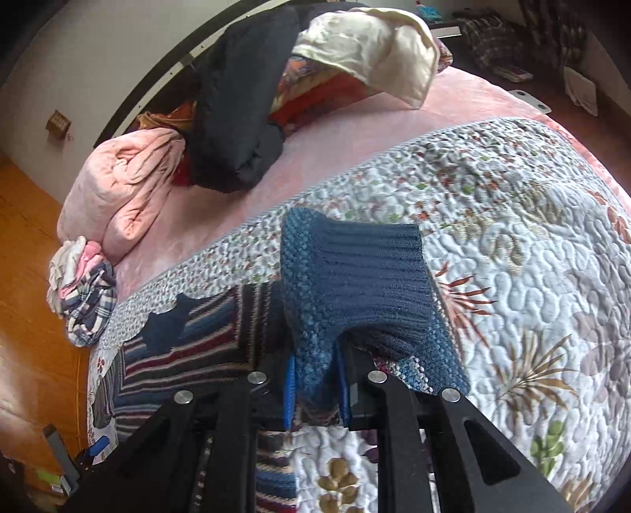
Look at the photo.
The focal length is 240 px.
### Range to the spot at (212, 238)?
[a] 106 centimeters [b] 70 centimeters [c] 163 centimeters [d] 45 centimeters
[d]

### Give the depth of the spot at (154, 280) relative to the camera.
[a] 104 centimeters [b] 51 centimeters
[b]

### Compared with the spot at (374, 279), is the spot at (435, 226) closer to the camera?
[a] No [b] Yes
[a]

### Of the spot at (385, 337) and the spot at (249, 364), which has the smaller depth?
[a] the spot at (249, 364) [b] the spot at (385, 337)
[b]

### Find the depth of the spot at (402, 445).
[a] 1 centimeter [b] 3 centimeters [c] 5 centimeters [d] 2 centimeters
[c]

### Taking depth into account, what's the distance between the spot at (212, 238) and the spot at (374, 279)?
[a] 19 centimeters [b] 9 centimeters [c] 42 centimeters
[c]

